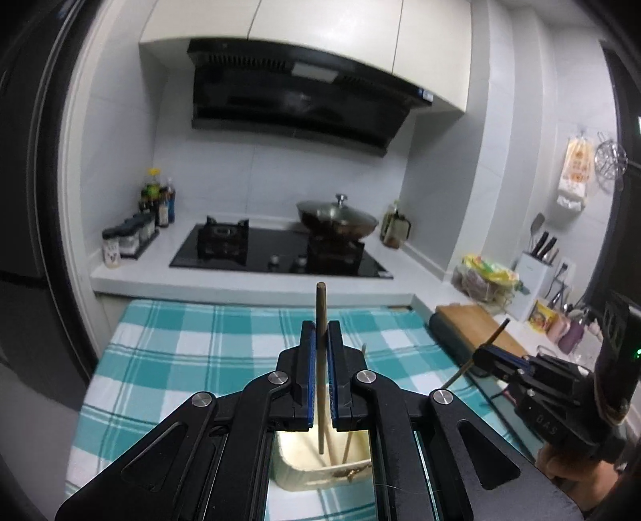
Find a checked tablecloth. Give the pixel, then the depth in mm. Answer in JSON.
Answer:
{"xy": [180, 361], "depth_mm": 427}

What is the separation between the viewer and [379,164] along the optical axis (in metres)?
1.167

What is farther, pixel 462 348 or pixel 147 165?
pixel 147 165

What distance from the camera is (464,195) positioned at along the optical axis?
0.826 meters

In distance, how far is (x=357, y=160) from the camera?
1131mm

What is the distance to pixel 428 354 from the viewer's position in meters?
0.593

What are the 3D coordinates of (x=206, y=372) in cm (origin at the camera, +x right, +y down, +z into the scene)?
(-22.1, 21.2, 42.3)

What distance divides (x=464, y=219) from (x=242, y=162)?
96.7 centimetres

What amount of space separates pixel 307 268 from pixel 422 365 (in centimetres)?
46.6

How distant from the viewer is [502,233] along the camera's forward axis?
82.6 centimetres

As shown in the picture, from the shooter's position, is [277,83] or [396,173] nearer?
[277,83]

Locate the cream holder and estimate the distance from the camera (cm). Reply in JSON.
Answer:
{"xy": [321, 473], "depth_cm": 20.6}

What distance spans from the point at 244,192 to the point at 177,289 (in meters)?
0.636

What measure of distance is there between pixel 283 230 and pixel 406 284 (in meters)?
0.596

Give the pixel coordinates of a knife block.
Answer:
[535, 261]

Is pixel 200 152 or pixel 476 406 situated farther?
pixel 200 152

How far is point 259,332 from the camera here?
0.570m

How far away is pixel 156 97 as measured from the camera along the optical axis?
2.274 ft

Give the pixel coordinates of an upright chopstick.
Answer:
[321,317]

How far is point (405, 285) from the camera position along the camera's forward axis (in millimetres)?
838

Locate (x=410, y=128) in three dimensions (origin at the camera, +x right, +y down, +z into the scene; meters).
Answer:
(0.491, -0.735, 1.113)
